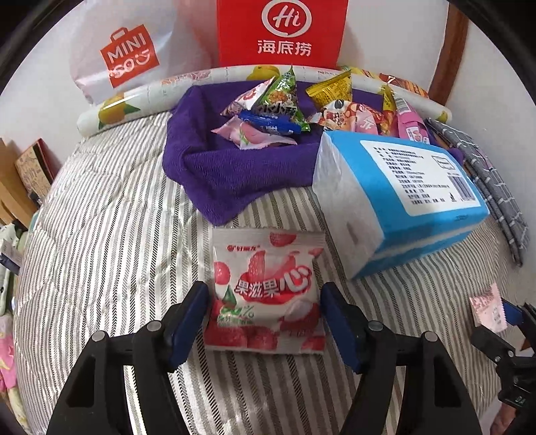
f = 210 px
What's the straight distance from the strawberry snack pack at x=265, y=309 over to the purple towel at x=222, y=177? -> 0.09 m
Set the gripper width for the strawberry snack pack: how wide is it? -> 0.06 m
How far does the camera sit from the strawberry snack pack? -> 0.10 m
